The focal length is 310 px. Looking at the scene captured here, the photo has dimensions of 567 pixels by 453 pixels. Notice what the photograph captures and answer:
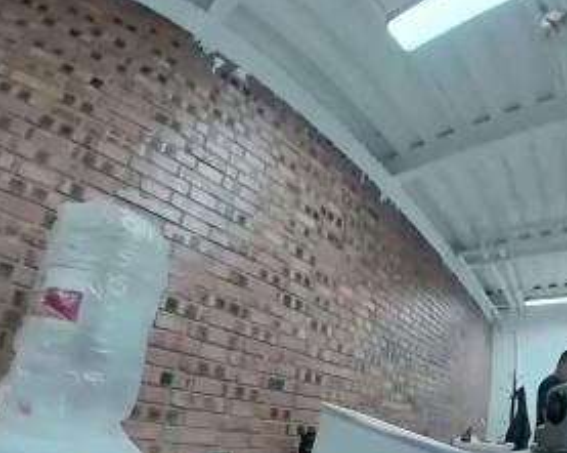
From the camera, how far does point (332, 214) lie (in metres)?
1.67

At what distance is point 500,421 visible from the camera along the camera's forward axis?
333.4 centimetres

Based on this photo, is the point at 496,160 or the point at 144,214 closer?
the point at 144,214

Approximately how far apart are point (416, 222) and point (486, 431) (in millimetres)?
3351

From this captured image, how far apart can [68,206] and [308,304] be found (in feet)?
3.49

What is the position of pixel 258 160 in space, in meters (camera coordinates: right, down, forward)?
(-0.102, -0.287, 1.380)

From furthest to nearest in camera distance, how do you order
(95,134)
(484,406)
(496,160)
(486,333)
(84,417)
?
1. (486,333)
2. (484,406)
3. (496,160)
4. (95,134)
5. (84,417)

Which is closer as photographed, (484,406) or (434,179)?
(434,179)

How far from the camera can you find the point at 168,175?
3.420 feet

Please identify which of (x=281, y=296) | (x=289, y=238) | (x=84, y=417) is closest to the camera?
(x=84, y=417)

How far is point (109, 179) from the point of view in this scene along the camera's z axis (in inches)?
34.76

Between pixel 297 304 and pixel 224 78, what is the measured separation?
105.6 centimetres

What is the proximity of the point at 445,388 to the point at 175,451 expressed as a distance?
2.55m

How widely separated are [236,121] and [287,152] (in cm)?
30.2

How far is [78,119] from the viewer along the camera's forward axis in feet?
2.84

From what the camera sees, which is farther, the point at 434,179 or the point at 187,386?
the point at 434,179

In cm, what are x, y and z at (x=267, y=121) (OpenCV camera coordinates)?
(-6.9, -49.7, 150.4)

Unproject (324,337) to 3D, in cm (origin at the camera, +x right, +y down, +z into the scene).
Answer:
(20.2, 50.2, 137.6)

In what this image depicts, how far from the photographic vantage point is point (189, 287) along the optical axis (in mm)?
967

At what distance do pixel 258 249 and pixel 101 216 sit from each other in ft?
2.54

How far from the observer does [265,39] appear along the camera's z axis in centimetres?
179.0

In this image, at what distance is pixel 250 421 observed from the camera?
97.0 cm

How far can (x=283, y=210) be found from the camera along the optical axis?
4.600 ft
